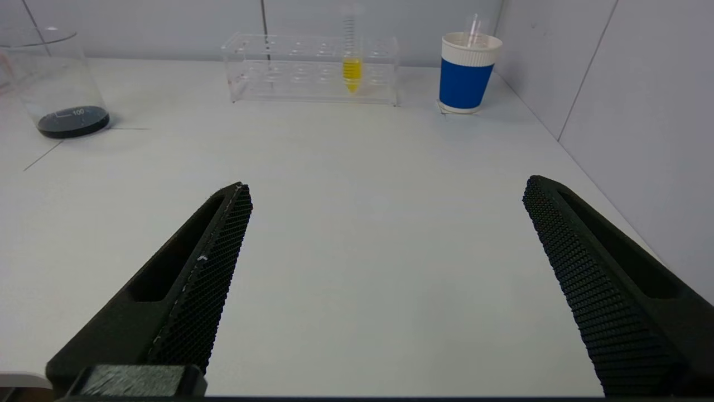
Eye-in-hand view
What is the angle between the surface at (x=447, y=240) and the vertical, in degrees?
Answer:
90
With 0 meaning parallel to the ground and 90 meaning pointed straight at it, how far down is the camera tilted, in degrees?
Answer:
38
